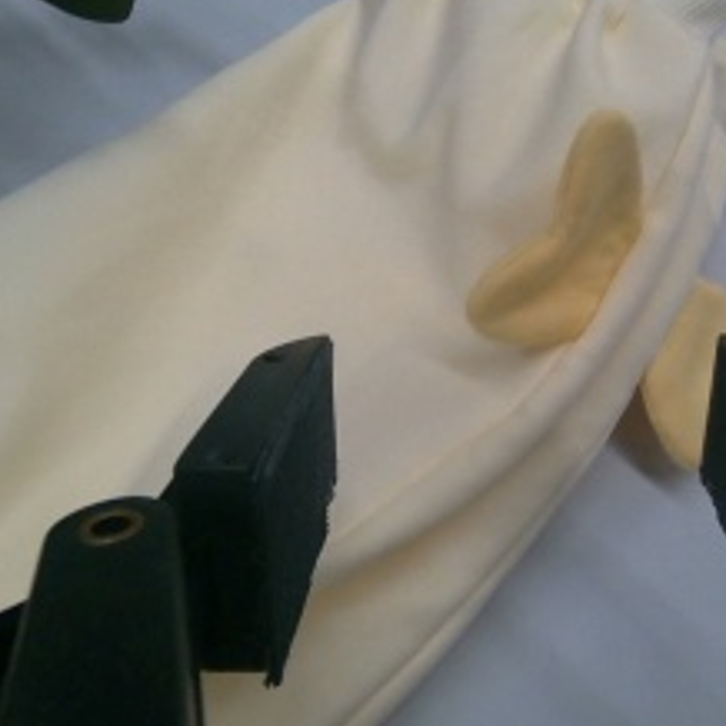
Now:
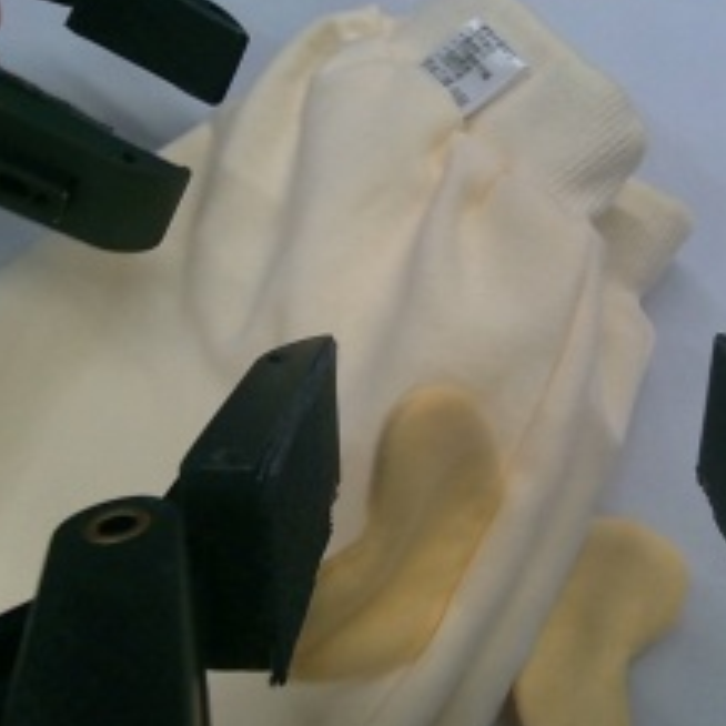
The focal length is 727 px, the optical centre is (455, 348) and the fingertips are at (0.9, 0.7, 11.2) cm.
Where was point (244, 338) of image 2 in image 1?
[413, 136]
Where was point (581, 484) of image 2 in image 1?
[691, 242]
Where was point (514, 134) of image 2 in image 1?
out of view
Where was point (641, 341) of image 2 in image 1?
out of view
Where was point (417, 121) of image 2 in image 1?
out of view
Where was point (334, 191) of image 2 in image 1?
[495, 14]
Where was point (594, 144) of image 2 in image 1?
out of view
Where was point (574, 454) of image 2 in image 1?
[687, 214]
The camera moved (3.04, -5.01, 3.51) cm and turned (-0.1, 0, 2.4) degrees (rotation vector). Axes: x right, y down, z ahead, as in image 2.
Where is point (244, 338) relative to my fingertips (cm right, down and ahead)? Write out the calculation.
Match in image 1: (413, 136)
Lens distortion: small
Corrected for the turn = (413, 136) rotated by (0.1, 0, -2.4) degrees = (404, 137)
Parallax in y = 137 - 338 = -201 px
Pixels from centre = 137 - 348 = -211 px
Depth = (focal length * move down - pixels from centre * move ahead) / parallax = (727 * (-5.01) - (-211) * 3.51) / (-201) = (-3642.27 - (-740.61)) / (-201) = -2901.66 / (-201) = 14.4 cm
Right of the camera = (x - centre x) * depth / focal length = (244 - 455) * 14.4 / 727 = -4.2 cm
Down from the camera = (y - centre y) * depth / focal length = (338 - 348) * 14.4 / 727 = -0.2 cm
From the fingertips = (right, down, depth) - fingertips = (-4.2, -0.2, 14.4) - (0.9, 0.7, 11.2) = (-5.1, -0.9, 3.2) cm
Between the fingers? no
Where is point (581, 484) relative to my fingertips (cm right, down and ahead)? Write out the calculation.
Match in image 1: (691, 242)
Lens distortion: small
Corrected for the turn = (691, 242) rotated by (0.1, 0, -2.4) degrees = (686, 231)
Parallax in y = 231 - 484 = -253 px
Pixels from centre = 231 - 348 = -117 px
Depth = (focal length * move down - pixels from centre * move ahead) / parallax = (727 * (-5.01) - (-117) * 3.51) / (-253) = (-3642.27 - (-410.67)) / (-253) = -3231.6 / (-253) = 12.8 cm
Right of the camera = (x - centre x) * depth / focal length = (581 - 455) * 12.8 / 727 = 2.2 cm
Down from the camera = (y - centre y) * depth / focal length = (484 - 348) * 12.8 / 727 = 2.4 cm
From the fingertips = (right, down, depth) - fingertips = (2.2, 2.4, 12.8) - (0.9, 0.7, 11.2) = (1.3, 1.7, 1.6) cm
Between the fingers? no
